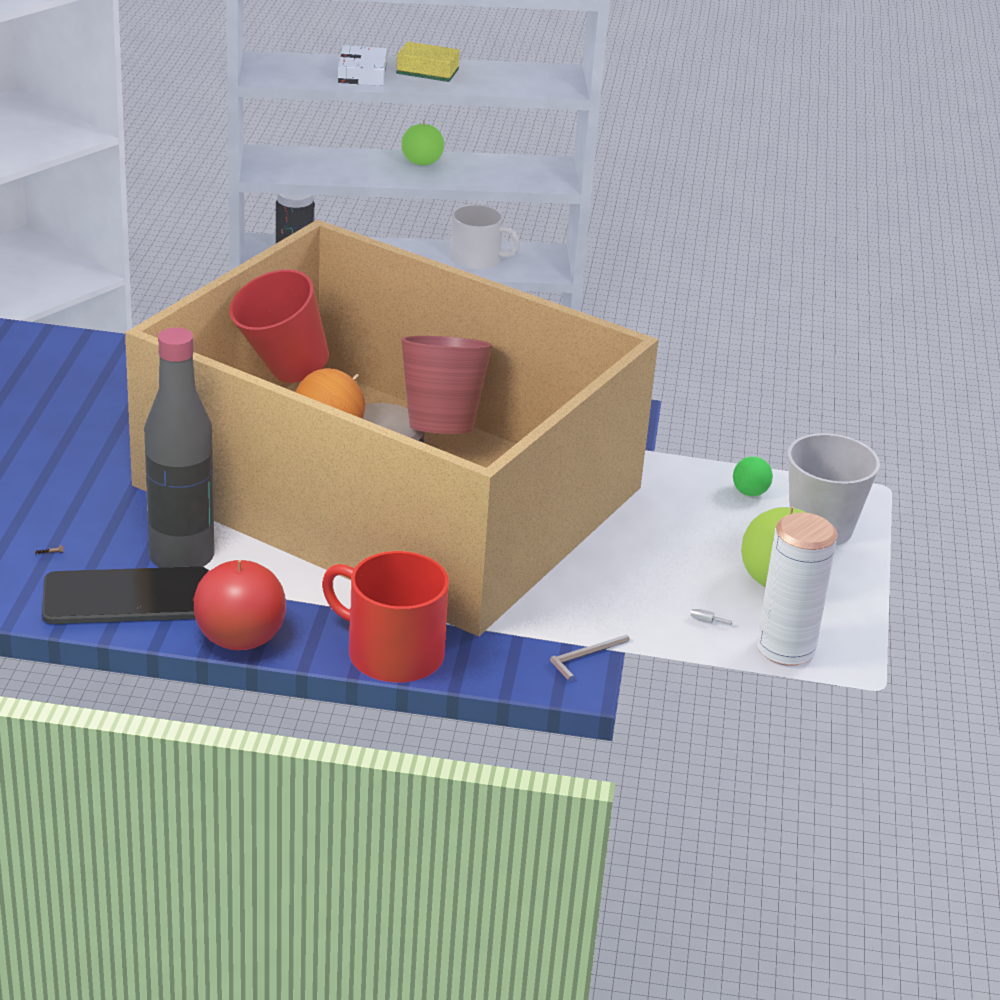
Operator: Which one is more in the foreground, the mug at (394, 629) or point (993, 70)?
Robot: the mug at (394, 629)
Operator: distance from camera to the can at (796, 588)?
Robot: 179 centimetres
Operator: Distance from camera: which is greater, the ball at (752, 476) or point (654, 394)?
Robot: point (654, 394)
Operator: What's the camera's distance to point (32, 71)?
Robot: 289 centimetres
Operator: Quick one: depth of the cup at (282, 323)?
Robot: 197 centimetres
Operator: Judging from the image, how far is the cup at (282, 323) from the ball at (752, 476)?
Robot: 48 centimetres
